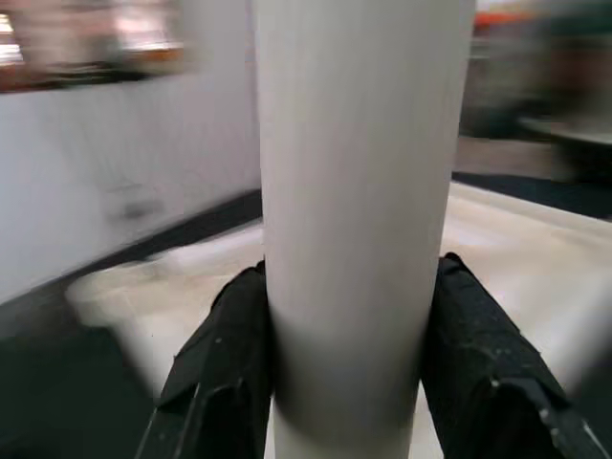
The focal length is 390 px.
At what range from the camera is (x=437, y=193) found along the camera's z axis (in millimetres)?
65

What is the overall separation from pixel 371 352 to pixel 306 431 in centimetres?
2.3

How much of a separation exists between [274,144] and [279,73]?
11 millimetres

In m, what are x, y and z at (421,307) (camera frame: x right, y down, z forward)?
(0.021, 0.015, 0.071)

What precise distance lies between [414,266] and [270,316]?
3.0 cm

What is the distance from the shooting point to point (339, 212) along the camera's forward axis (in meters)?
0.063

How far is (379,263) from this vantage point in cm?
6.4

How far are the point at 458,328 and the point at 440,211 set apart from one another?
2.1 cm

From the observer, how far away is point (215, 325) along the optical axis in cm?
7.0

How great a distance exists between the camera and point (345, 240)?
64 millimetres

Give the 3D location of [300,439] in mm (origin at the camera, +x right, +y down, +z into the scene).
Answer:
(-1, 44, 79)

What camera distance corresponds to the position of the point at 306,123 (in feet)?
0.201

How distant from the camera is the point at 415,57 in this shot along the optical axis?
5.6 cm

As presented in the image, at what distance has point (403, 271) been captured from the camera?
0.217ft

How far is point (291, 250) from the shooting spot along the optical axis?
0.068 metres

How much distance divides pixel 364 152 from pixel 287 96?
0.60 inches

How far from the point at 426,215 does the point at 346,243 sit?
0.57 inches

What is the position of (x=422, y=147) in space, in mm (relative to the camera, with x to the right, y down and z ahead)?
(18, -12, 61)
